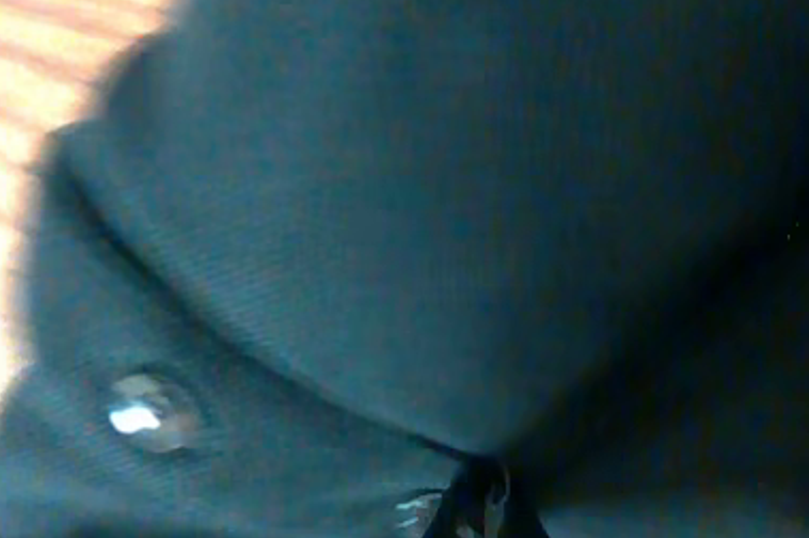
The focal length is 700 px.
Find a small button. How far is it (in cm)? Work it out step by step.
Position in the image: (154, 413)
Edge pixels: (142, 449), (165, 380)
Span in the image = sqrt((165 - 142)^2 + (449 - 380)^2) = 73 px
True span ≈ 1.6 cm
Distance from the camera = focal length * true span / span in the image = 700 * 1.6 / 73 = 15.3 cm
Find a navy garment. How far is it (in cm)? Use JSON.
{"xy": [643, 201], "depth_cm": 12.6}
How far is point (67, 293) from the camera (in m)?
0.154
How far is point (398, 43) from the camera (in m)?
0.129
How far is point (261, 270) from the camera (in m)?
0.139
